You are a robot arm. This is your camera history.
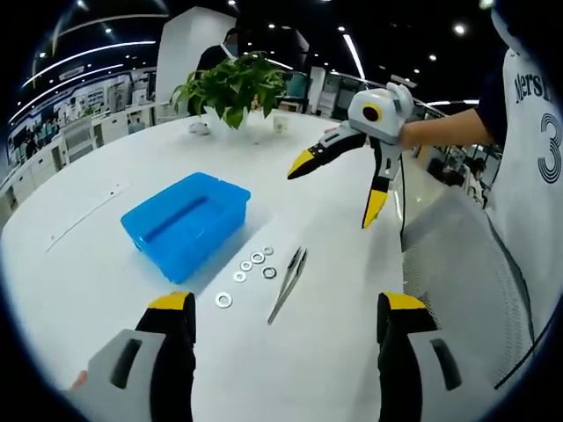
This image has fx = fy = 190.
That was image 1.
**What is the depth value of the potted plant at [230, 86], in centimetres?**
around 42.2 cm

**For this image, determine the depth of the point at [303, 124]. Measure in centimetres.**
around 109.2 cm

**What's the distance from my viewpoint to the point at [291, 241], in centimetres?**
around 27.8 cm

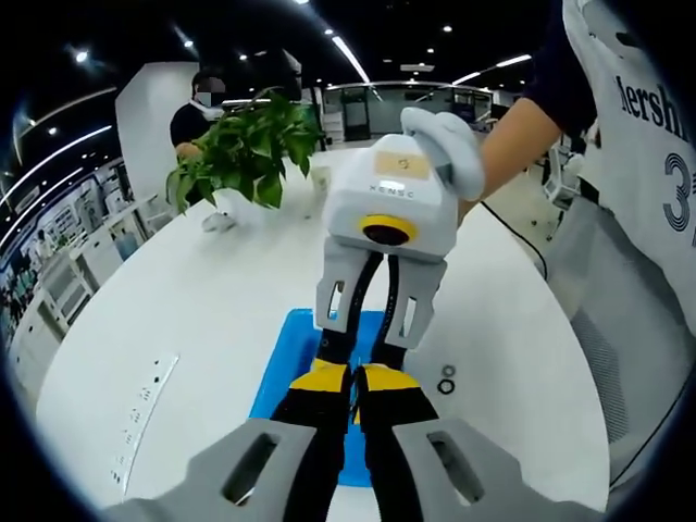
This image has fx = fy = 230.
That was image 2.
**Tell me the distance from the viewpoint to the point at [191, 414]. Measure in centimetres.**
around 17.4 cm

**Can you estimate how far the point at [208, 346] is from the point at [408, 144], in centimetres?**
around 33.1 cm

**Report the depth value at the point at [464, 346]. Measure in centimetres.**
around 23.4 cm

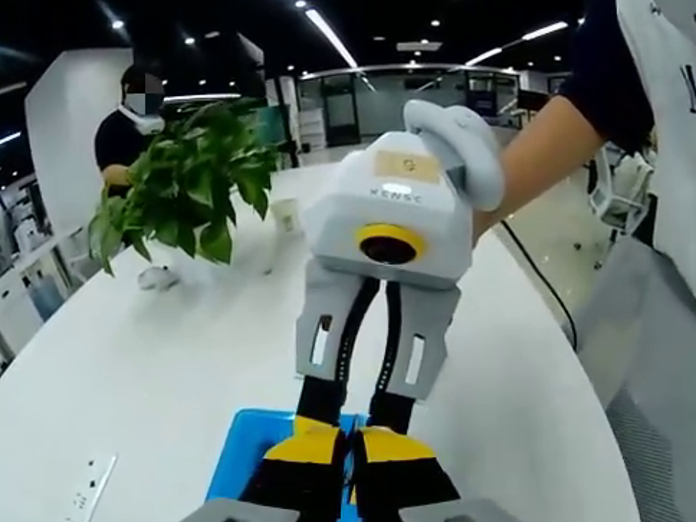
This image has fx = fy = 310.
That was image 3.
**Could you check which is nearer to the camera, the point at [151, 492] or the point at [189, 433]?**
the point at [151, 492]

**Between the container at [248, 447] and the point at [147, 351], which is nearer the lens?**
the container at [248, 447]

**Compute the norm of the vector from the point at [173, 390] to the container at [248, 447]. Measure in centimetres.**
around 17.1 cm

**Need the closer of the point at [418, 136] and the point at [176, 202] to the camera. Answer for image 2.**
the point at [418, 136]

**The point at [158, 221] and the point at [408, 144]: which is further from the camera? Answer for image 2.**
the point at [158, 221]

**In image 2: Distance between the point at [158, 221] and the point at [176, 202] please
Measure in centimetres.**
around 199.4 cm

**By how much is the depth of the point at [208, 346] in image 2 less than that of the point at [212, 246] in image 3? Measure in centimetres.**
21.2 cm

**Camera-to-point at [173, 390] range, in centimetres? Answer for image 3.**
around 33.0 cm

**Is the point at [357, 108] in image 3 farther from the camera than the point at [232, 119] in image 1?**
yes

